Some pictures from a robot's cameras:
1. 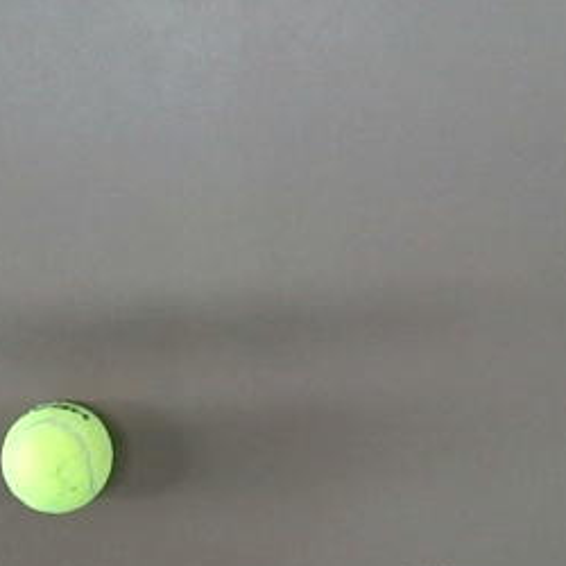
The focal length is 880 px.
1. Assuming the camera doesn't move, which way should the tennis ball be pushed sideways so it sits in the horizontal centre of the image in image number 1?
Right.
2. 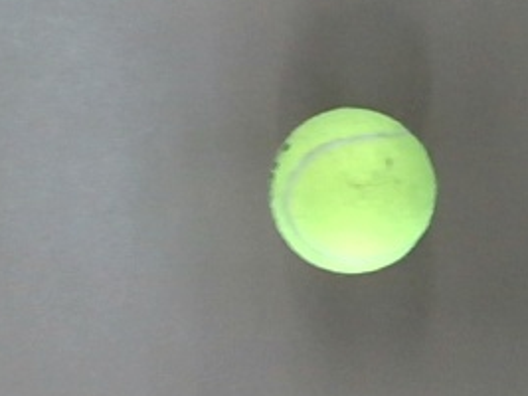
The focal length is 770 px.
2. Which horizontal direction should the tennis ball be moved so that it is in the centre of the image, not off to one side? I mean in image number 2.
Left.
